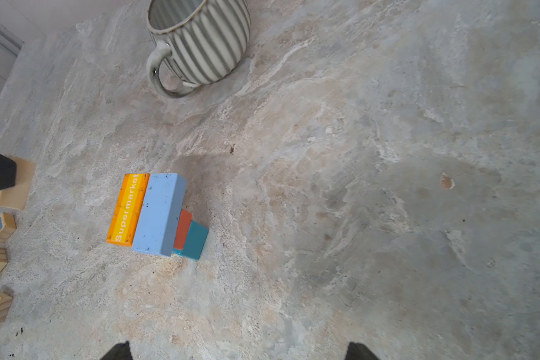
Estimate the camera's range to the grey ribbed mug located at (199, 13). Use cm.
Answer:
23.0
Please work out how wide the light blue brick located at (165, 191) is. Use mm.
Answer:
31
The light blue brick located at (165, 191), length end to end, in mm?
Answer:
60
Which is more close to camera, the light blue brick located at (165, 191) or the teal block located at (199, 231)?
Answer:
light blue brick
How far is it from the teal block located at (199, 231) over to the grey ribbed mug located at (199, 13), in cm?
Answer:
18.0
